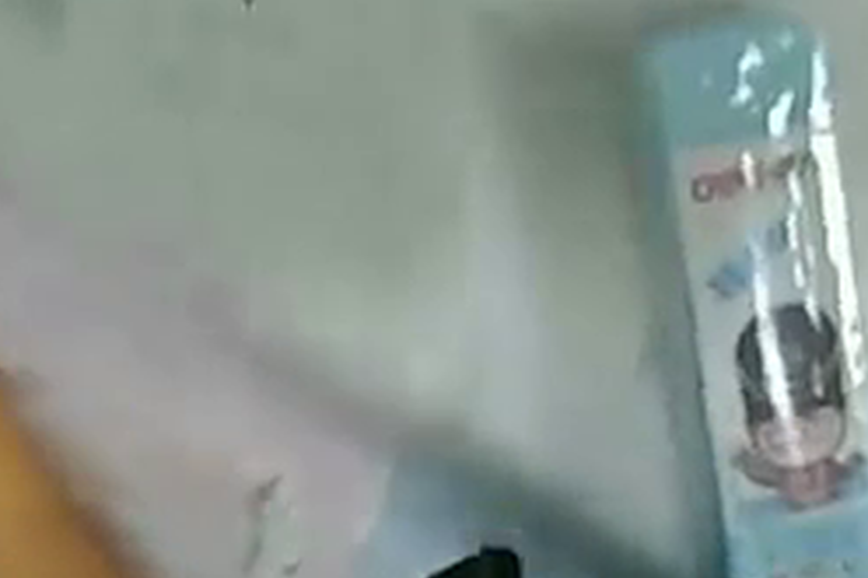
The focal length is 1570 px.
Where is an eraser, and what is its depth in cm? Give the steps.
Position in the image: (743, 145)
Edge pixels: (692, 365), (865, 339)
Apparent size = √((865 − 692)² + (365 − 339)²) = 175 px
Actual size ≈ 1.6 cm
Distance from the camera = focal length × actual size / apparent size = 1570 × 1.6 / 175 = 14.4 cm
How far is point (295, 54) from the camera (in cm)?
13.9
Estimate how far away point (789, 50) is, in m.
0.139
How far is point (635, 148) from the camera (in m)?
0.144
